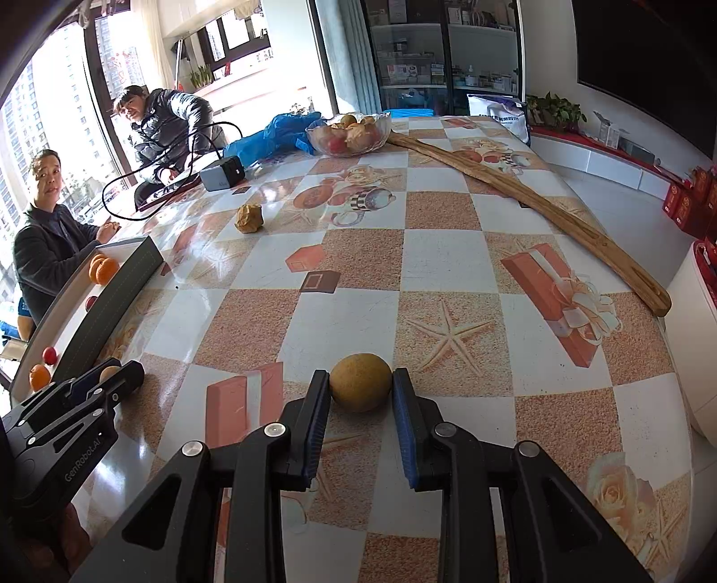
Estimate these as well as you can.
> Between the spot at x=464, y=203 and the spot at x=237, y=188, which is nearer the lens?
the spot at x=464, y=203
> So how far away from us is the spot at x=524, y=205 in this picture in inches?
8.3 inches
> Camera-to-spot at x=524, y=448 range in inches?
2.4 inches
